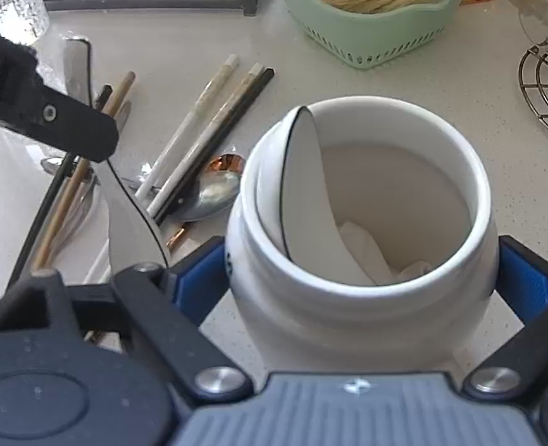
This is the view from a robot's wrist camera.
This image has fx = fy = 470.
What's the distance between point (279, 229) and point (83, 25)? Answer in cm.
Roughly 43.3 cm
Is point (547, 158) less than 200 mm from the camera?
Nope
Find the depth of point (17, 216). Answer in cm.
Roughly 30.3 cm
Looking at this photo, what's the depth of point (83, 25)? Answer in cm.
Roughly 43.5 cm
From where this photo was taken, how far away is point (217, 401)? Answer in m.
Roughly 0.063 m
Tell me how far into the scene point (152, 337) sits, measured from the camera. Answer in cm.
Roughly 7.5 cm
